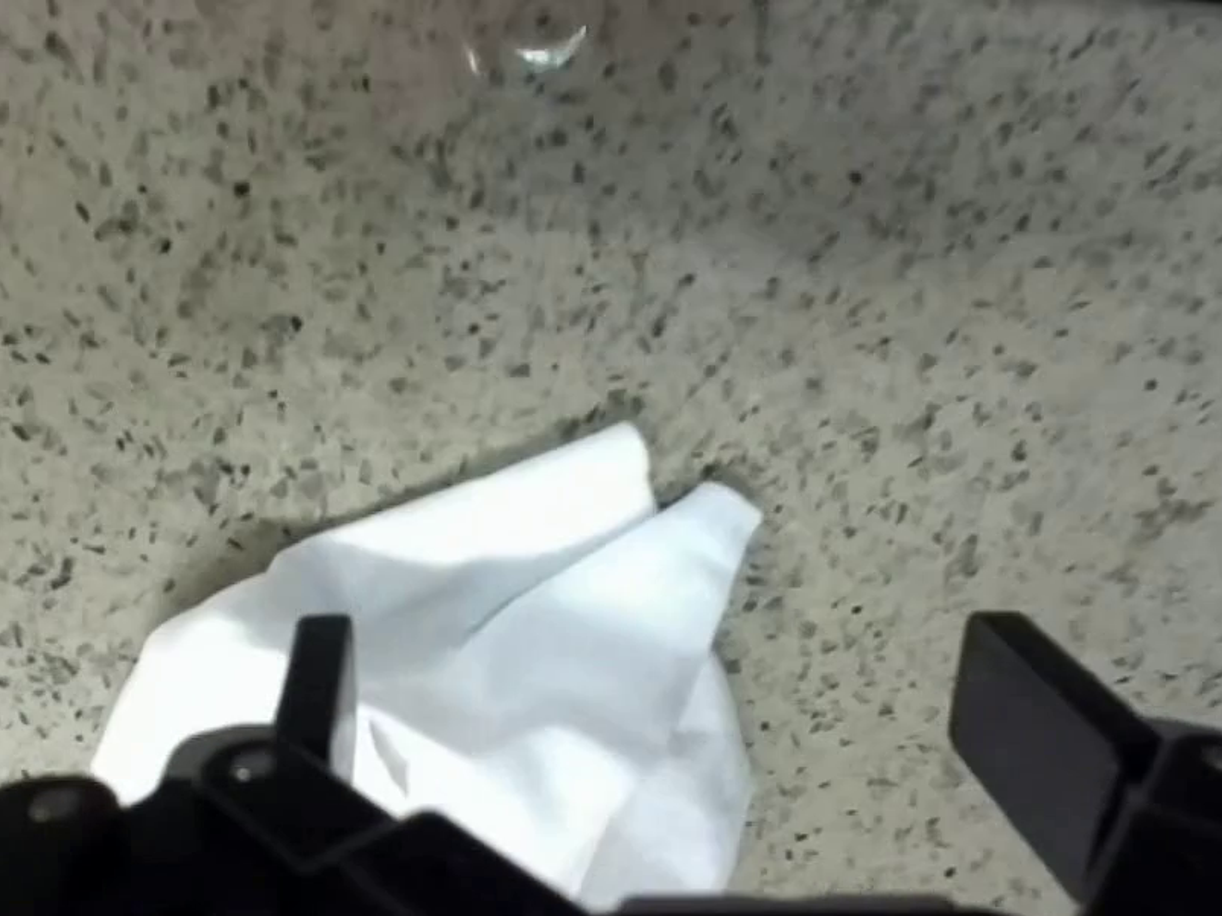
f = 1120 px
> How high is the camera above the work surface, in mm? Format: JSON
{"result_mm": 220}
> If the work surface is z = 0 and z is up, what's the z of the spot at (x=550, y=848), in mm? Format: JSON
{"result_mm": 17}
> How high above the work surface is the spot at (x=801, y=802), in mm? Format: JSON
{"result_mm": 0}
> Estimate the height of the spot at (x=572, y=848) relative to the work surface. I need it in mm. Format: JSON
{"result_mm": 16}
